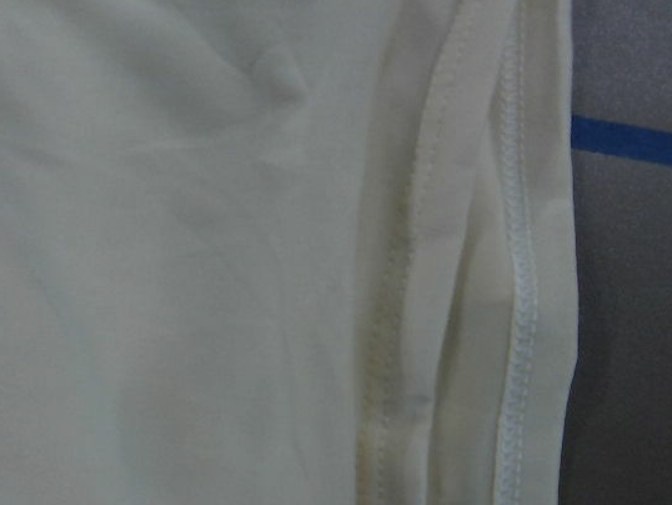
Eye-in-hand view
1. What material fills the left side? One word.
Fabric
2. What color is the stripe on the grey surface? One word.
Blue
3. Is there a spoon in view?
No, there isn't.
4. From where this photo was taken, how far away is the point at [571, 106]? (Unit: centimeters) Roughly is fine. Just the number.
17
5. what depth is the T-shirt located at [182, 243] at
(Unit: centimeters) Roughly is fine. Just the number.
17
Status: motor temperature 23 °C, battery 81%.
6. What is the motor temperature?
The motor temperature is 23 °C.
